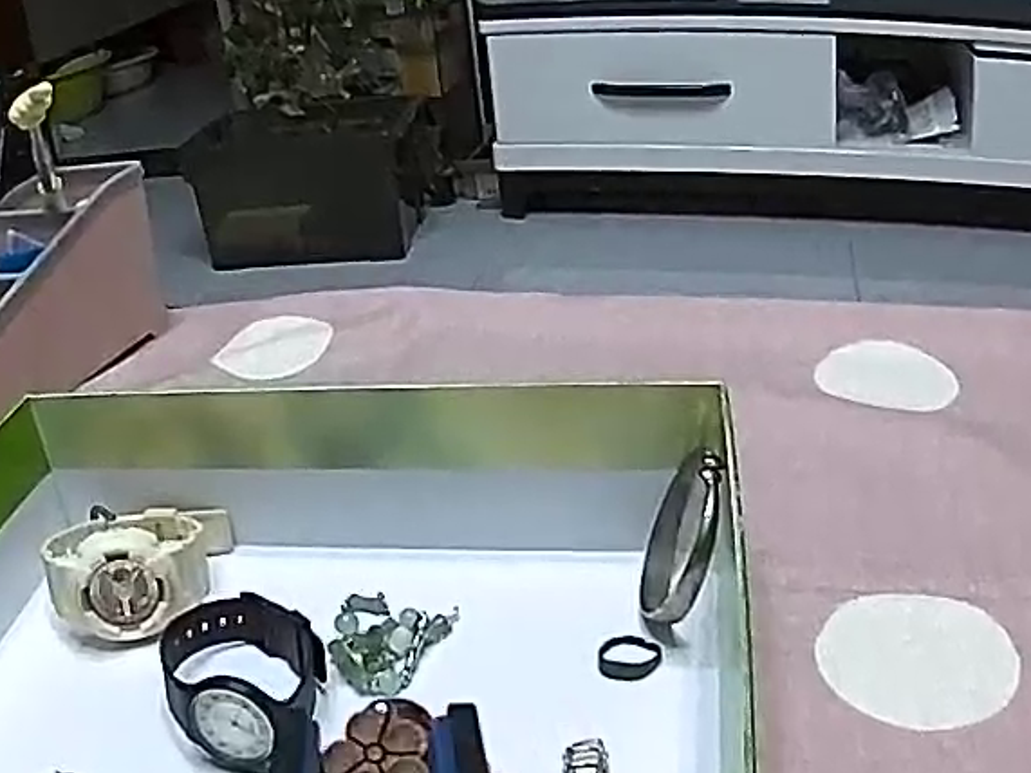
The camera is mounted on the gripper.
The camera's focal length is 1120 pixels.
Since the green box at (513, 495) won't move, the cream watch at (123, 577) must go to the right in the image to meet it.
Since the black watch at (222, 716) won't move, the green box at (513, 495) must go to the left in the image to meet it.
For the green box at (513, 495) versus the black watch at (222, 716) in the camera frame, the vertical direction is up.
For the black watch at (222, 716) versus the cream watch at (123, 577) in the camera frame, the vertical direction is down.
